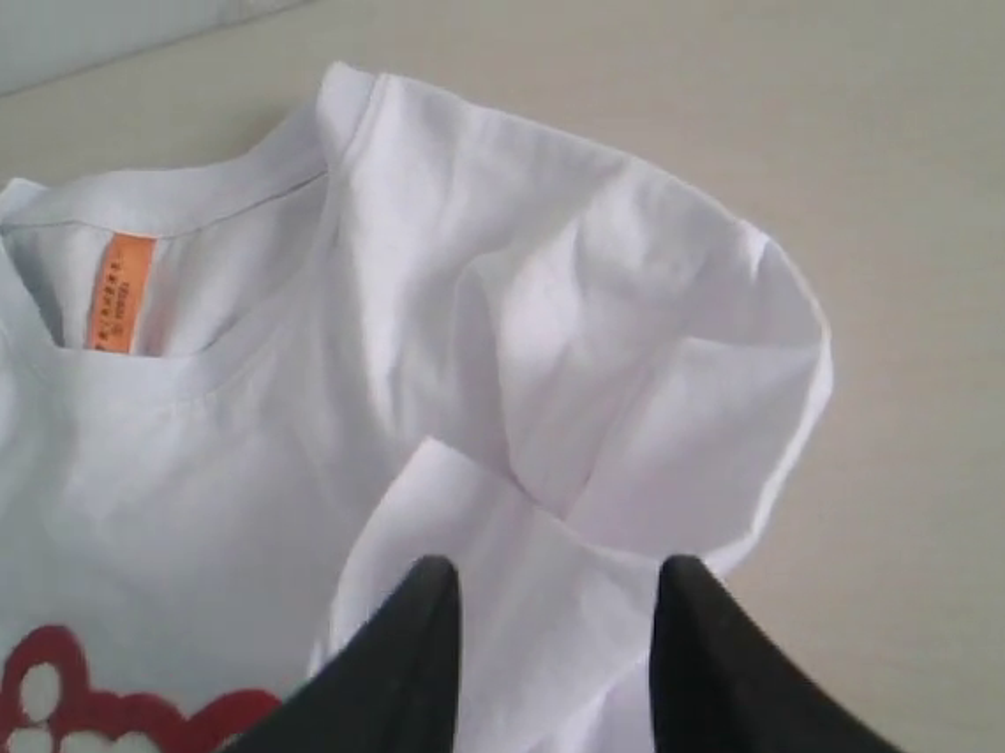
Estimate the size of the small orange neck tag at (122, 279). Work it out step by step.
Real size ≈ 4.5 cm
Opposite edges: (105, 350), (133, 237)
Size in pixels = √((133 − 105)² + (350 − 237)²) = 116 px
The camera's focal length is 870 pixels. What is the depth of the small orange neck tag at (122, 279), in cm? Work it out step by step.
Distance from the camera = focal length × real size ÷ size in pixels = 870 × 4.5 ÷ 116 = 33.8 cm
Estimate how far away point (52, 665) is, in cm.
28.0
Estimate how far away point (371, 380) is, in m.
0.25
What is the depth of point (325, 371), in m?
0.26
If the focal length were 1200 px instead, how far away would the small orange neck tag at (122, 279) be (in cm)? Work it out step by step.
Distance from the camera = focal length × real size ÷ size in pixels = 1200 × 4.5 ÷ 116 = 46.6 cm
